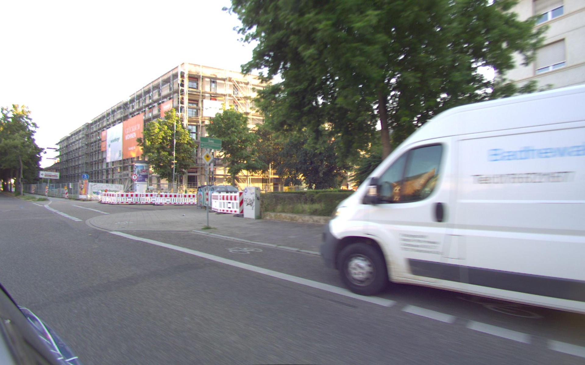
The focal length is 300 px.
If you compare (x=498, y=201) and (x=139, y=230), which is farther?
(x=139, y=230)

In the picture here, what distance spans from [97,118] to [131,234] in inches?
2600

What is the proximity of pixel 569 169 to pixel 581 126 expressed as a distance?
1.33ft

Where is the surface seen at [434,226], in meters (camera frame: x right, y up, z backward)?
(1.67, -0.49, -3.45)

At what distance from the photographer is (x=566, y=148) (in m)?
2.82

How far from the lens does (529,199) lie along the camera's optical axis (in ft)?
9.67

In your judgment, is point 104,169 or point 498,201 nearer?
point 498,201

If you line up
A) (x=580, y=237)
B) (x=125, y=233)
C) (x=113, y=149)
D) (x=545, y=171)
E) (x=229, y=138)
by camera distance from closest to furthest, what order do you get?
(x=580, y=237), (x=545, y=171), (x=125, y=233), (x=229, y=138), (x=113, y=149)

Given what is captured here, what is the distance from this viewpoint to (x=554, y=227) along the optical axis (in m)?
2.81

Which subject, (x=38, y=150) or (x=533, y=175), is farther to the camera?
(x=38, y=150)

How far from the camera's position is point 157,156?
30313mm

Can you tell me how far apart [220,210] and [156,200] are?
1420cm

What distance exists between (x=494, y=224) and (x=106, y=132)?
213ft

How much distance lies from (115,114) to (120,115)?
2.49 ft

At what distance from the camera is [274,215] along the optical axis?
13457 millimetres

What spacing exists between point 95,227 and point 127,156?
41850 millimetres

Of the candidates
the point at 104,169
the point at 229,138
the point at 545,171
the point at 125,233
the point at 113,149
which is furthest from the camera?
the point at 104,169

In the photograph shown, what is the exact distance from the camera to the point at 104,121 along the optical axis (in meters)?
62.1

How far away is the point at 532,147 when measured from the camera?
2.99 metres

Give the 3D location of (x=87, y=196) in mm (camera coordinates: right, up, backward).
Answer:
(-21389, -1531, -32477)

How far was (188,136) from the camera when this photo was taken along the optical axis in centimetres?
3315

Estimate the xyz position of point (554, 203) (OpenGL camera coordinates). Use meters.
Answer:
(2.47, -0.20, -2.82)

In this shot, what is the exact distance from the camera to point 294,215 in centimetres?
1273
